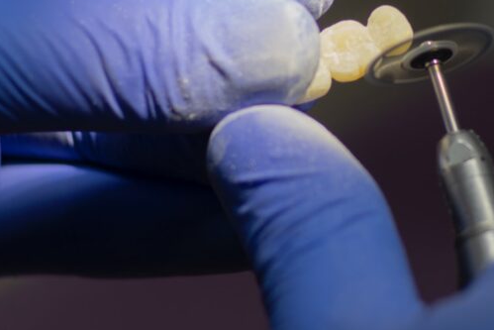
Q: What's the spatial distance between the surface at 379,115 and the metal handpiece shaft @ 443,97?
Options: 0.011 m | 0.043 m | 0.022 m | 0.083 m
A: 0.083 m
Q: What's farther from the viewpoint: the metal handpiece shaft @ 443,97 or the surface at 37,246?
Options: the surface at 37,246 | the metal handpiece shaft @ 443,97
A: the surface at 37,246
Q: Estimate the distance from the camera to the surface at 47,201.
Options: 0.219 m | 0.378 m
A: 0.219 m
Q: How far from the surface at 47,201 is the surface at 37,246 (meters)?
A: 0.010 m.
